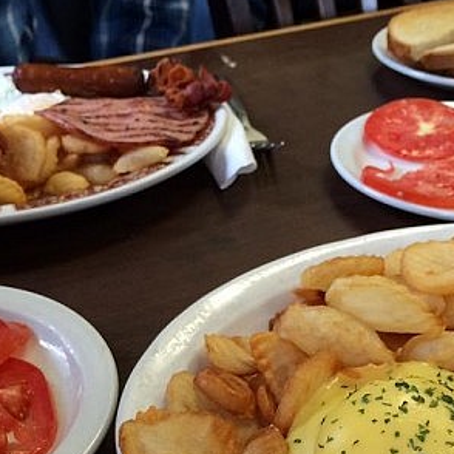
Please report the distance between the lens and the sliced ham at (128, 121). (Unit: inches)
Answer: About 31.8 in.
How far is the surface at (304, 226) from me, looking through this camera? (Unit: inches)
Answer: 30.0 in or so.
Say the depth of the surface at (244, 320). (Unit: inches)
Answer: 24.7 in from the camera.
40 in: is the surface at (261, 230) farther than that from the camera? Reply YES or NO.
Answer: NO.
depth of the surface at (8, 139)
(Unit: inches)
Answer: Its depth is about 30.3 in.
